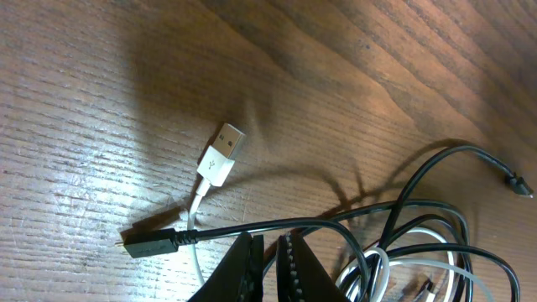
fingers to the small plug located at (515, 181) how far
Tell me briefly.

21.1 centimeters in a straight line.

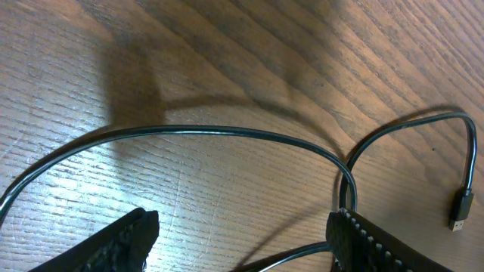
fingers to the plug located at (464, 196) how far
Tell me briefly.

24.3 centimeters in a straight line.

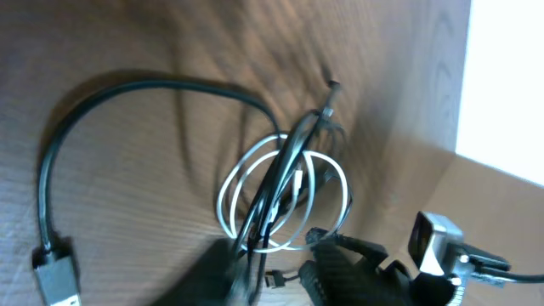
fingers to the plug located at (55, 271) how far
Tell me briefly.

11.3 centimeters in a straight line.

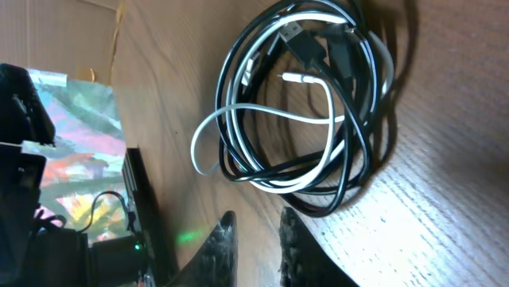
fingers to the black USB plug located at (306, 49) how far
Tell me briefly.

10.2 centimeters in a straight line.

